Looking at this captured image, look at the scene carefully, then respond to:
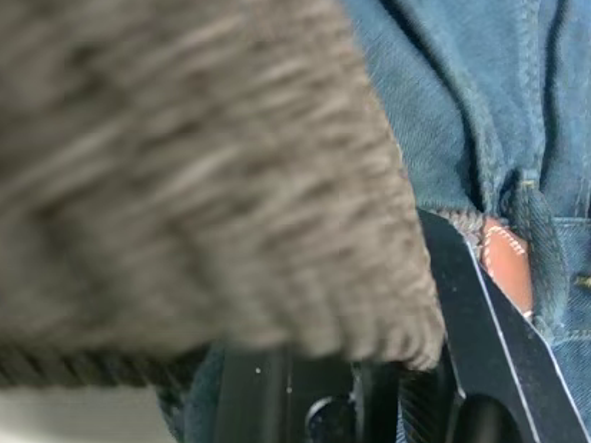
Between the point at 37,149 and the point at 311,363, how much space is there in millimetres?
42

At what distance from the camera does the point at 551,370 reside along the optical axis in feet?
0.205

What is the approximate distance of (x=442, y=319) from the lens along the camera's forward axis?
0.213 ft

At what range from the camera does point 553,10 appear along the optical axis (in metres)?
0.149

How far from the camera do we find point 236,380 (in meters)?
0.064

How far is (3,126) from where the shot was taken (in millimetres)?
71

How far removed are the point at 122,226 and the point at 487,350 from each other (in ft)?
0.151

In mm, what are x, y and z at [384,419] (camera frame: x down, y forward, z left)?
(23, 67, -10)

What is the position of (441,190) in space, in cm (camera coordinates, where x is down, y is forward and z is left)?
(-0.6, 11.3, -3.0)

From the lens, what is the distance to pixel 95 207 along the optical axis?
0.233 ft

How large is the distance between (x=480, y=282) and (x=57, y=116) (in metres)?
0.057

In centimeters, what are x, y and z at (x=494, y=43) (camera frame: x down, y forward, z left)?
(-4.1, 12.7, -4.6)

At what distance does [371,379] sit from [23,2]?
0.208ft

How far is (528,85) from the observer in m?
0.135

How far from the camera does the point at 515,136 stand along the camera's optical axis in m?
0.129

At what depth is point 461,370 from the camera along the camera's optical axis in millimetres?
60

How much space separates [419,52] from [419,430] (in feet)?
0.245

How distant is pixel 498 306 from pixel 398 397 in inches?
0.65
